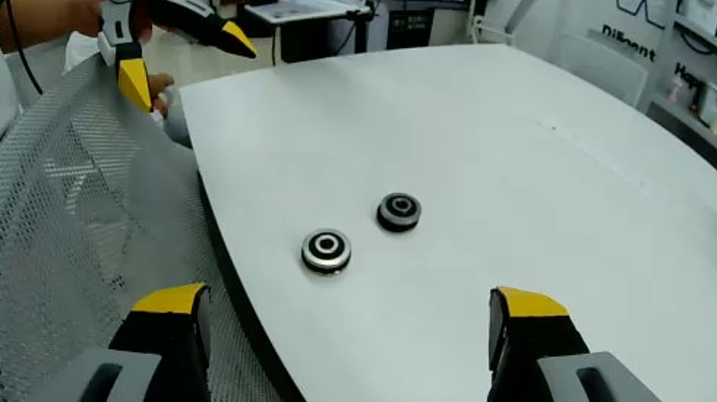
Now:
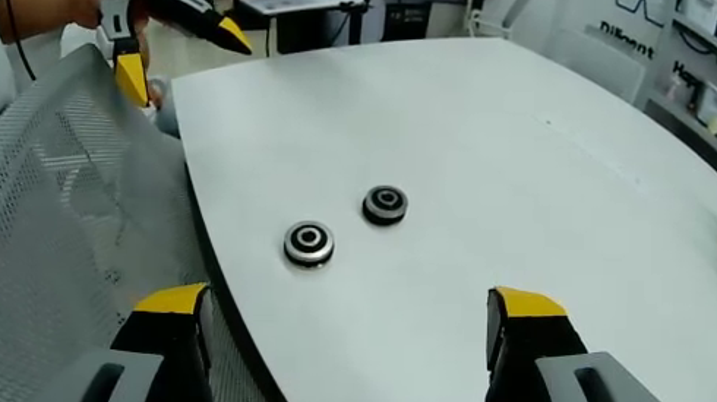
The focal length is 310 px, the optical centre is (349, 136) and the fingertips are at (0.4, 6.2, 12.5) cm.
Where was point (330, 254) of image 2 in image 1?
[347, 261]
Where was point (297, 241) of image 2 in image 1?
[315, 249]
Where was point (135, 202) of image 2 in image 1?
[143, 209]
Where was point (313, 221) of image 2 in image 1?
[331, 228]
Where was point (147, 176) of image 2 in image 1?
[155, 182]
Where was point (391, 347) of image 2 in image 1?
[407, 351]
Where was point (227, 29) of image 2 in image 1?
[231, 33]
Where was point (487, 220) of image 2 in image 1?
[496, 225]
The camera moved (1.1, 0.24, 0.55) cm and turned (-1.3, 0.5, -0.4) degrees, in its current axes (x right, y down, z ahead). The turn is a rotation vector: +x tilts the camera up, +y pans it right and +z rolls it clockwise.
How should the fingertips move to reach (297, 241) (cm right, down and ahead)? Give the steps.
Same point in image 1: (315, 249)
Lens distortion: small
With the camera's turn undone = (315, 249) rotated by (1.3, -0.5, 0.4) degrees = (312, 241)
Parallax in x = 312 - 297 = 15 px
Pixels from centre = 312 - 349 = -37 px
Depth = (focal length × move right - pixels from centre × move ahead) / parallax = (310 × 1.1 - (-37) × 0.55) / 15 = (341 - (-20.35)) / 15 = 361.35 / 15 = 24.1 cm
Right of the camera ≈ -4.3 cm
Down from the camera ≈ 8.7 cm
Offset = (right, down, depth) - fingertips = (-4.3, 8.7, 24.1) - (0.4, 6.2, 12.5) = (-4.7, 2.5, 11.6) cm
Between the fingers? no
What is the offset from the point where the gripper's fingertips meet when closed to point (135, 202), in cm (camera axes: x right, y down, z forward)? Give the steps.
Same point in image 1: (143, 209)
Lens distortion: too large to triangulate
Depth ≈ 23.3 cm
Right of the camera ≈ -19.9 cm
Down from the camera ≈ 6.2 cm
Offset = (right, down, depth) - fingertips = (-19.9, 6.2, 23.3) - (0.4, 6.2, 12.5) = (-20.3, 0.0, 10.8) cm
Between the fingers? no
